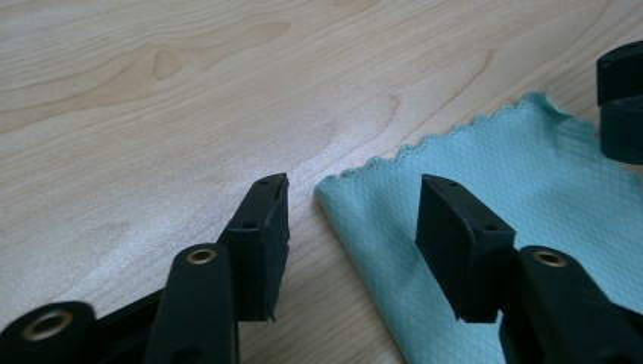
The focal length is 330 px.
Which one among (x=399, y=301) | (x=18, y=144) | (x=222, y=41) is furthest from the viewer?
(x=222, y=41)

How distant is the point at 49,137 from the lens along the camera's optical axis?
116mm

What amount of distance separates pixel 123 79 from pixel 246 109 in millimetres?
50

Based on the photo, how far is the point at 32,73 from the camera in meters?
0.125

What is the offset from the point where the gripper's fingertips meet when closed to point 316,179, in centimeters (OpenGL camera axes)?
(-1.2, 0.8, -1.0)

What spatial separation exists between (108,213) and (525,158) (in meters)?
0.153

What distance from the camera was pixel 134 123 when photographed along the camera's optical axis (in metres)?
0.123

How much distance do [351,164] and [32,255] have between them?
0.354 ft

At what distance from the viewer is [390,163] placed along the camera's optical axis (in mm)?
117

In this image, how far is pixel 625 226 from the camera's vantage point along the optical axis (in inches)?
4.48

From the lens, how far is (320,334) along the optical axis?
10.2 centimetres

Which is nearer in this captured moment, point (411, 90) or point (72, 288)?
point (72, 288)

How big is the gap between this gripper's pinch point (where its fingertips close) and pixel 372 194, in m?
0.011

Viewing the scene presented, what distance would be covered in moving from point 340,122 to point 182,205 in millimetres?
68

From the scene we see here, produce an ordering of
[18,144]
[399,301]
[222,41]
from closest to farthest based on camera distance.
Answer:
[399,301], [18,144], [222,41]

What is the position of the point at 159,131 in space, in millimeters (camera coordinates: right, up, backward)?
(-61, 19, -123)

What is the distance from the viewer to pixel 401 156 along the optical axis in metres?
0.118

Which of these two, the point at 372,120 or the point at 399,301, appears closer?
the point at 399,301

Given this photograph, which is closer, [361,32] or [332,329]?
[332,329]

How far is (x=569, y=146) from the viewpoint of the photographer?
132 millimetres

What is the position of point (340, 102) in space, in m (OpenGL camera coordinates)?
(0.008, 0.034, -0.140)

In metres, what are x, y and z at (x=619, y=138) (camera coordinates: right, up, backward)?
(0.105, 0.015, -0.115)

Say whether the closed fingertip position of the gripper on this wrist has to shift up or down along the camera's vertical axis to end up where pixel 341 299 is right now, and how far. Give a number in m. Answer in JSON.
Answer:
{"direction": "down", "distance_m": 0.031}

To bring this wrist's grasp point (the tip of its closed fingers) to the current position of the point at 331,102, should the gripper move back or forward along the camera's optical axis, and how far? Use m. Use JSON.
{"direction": "forward", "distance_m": 0.026}

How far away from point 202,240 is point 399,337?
0.068 m

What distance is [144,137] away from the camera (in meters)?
0.121

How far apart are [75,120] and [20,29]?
0.168ft
